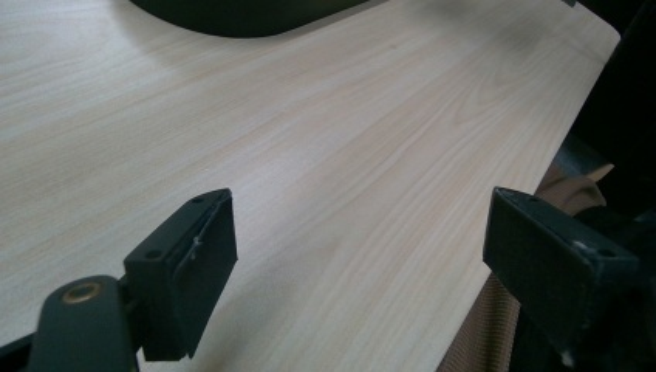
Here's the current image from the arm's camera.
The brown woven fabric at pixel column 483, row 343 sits 22 centimeters from the camera.
